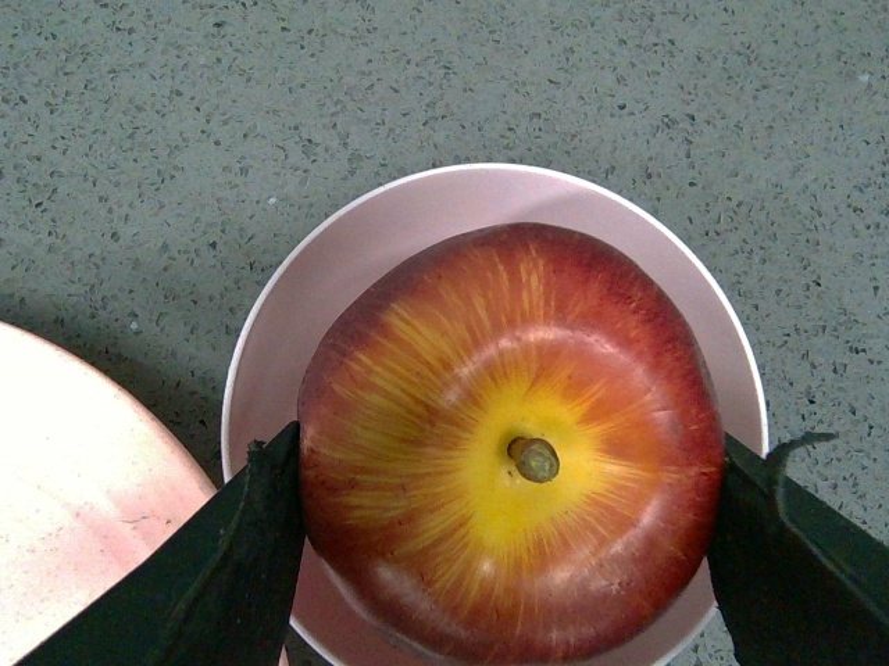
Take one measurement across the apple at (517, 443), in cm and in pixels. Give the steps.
Real span ≈ 6.5 cm
Edges: (302, 452), (722, 436)
Apparent span = √((722 - 302)² + (452 - 436)²) = 420 px
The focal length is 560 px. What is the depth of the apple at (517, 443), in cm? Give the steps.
Distance = focal length · real span / apparent span = 560 · 6.5 / 420 = 8.7 cm
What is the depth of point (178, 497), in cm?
12.6
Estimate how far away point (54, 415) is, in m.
0.131
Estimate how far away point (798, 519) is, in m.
0.073
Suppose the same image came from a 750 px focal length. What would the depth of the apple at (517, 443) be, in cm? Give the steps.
Distance = focal length · real span / apparent span = 750 · 6.5 / 420 = 11.6 cm
